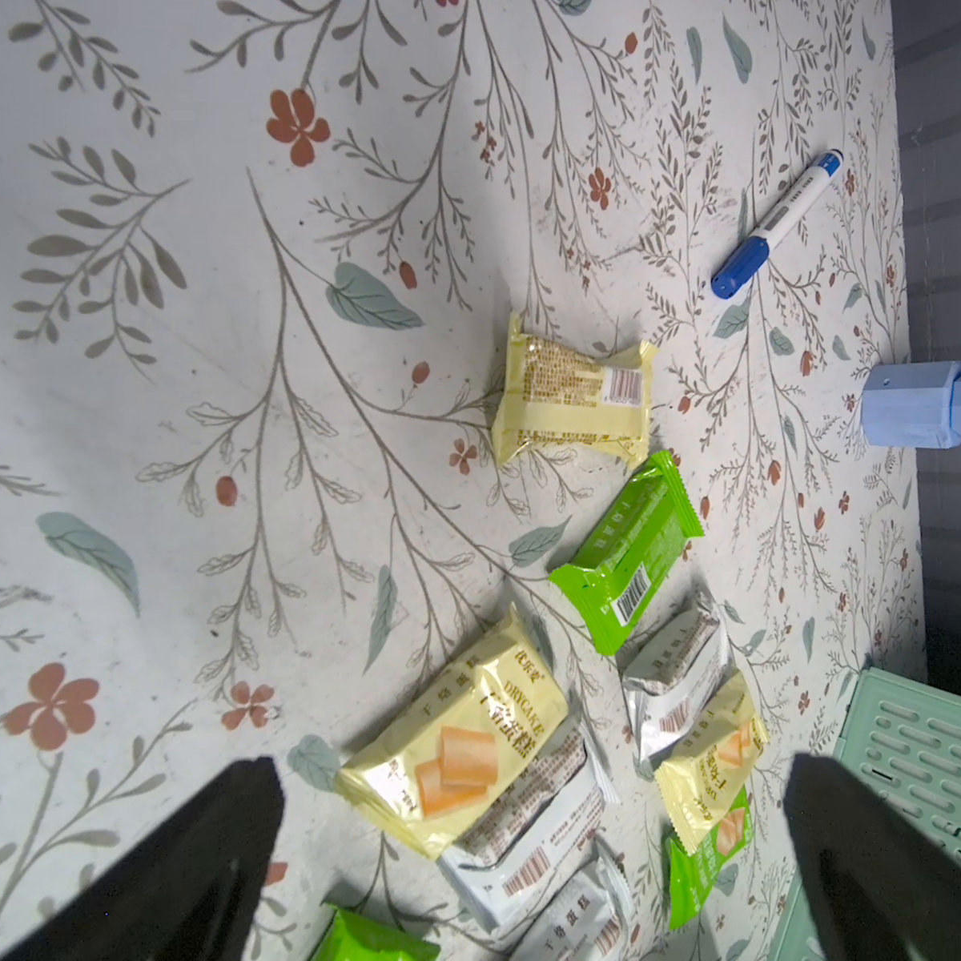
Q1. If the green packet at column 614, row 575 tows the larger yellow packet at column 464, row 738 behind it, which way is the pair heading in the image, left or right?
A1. right

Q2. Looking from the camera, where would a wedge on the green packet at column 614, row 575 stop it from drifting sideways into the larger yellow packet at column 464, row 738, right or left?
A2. left

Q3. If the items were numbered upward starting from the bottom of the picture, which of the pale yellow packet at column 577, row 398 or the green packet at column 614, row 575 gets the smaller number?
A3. the green packet

